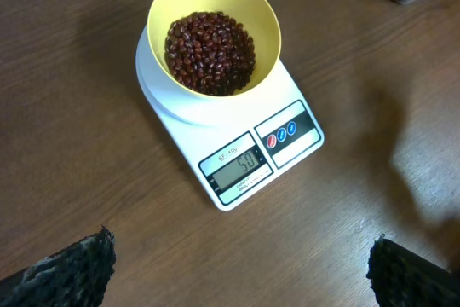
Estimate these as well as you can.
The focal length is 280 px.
[INFO] the pale yellow bowl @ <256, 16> lateral displacement from the jaws: Right by 1.0 cm.
[INFO] the display @ <241, 165> lateral displacement from the jaws: Left by 0.6 cm.
[INFO] jaw tips to the pale yellow bowl forward along the tool axis: 23.8 cm.
[INFO] the pale yellow bowl vertical offset from gripper line, gripper frame: Up by 7.4 cm.
[INFO] fingertips to the white scale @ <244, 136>: 21.8 cm.
